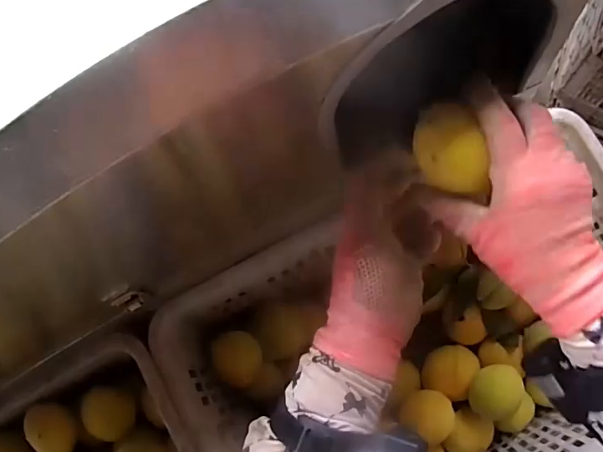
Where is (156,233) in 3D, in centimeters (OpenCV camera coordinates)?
(-16.0, 0.7, 55.0)

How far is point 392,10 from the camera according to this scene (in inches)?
9.97

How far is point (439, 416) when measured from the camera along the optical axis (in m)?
0.620

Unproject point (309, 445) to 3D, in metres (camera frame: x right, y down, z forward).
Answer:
(0.003, 0.143, 0.316)

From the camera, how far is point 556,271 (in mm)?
286

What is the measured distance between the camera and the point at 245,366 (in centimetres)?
60.8

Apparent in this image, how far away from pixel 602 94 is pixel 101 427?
148.7 centimetres

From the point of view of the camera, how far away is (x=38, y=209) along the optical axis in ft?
0.830

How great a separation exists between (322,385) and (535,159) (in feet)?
0.658

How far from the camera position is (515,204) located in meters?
0.290

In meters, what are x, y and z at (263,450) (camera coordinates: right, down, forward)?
(-0.029, 0.152, 0.327)

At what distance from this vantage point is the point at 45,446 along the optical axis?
20.93 inches

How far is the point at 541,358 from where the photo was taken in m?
0.348

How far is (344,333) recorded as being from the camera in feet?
1.115
